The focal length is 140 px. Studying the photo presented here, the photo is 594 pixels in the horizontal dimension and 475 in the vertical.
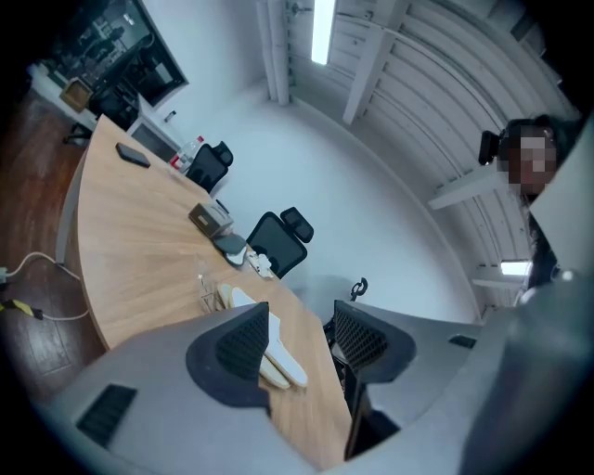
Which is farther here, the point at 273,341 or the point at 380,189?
the point at 380,189

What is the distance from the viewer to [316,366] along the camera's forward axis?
1.132ft

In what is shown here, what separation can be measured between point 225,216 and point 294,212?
0.690 metres

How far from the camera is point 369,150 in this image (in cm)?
166.8

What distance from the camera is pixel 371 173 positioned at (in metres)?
1.726

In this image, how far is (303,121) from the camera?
6.026ft

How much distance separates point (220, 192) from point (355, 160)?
6.305ft

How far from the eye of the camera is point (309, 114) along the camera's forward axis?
6.093 ft

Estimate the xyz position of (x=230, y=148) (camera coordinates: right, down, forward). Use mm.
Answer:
(-1018, -1310, 1771)

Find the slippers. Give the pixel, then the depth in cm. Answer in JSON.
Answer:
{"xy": [281, 361], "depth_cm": 23.3}

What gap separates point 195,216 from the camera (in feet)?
1.434

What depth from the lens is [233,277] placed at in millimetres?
425

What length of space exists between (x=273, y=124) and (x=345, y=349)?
2.557m

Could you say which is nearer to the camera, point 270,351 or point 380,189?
point 270,351

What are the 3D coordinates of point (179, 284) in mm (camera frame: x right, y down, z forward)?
(-233, 94, 218)

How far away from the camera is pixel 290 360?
0.838 ft

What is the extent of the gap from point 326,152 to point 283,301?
1.917 metres
